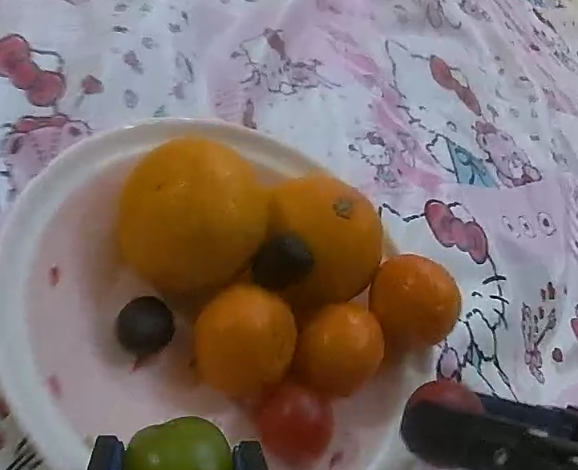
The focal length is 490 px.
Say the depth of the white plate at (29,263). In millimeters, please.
Approx. 170 millimeters
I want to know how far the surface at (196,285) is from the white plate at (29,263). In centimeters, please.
Approx. 6.6 centimeters
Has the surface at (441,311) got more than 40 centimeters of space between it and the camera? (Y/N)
N
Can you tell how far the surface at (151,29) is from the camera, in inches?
Approx. 10.7 inches
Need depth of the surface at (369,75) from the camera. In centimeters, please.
Approx. 34.9 centimeters
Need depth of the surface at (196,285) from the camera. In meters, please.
Approx. 0.186 meters
